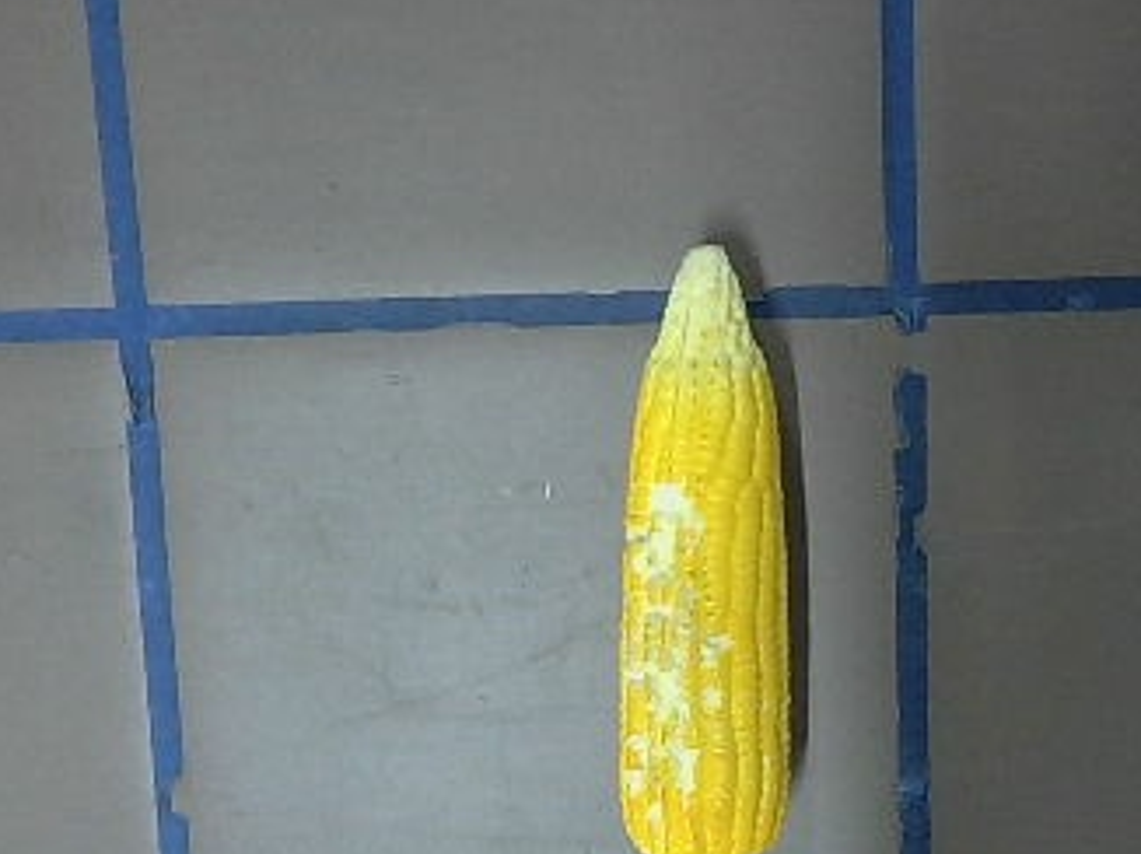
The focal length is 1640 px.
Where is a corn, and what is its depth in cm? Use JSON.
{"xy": [701, 544], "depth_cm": 46.4}
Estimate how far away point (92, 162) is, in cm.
49.3
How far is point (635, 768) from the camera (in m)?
0.480
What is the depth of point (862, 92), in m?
0.486
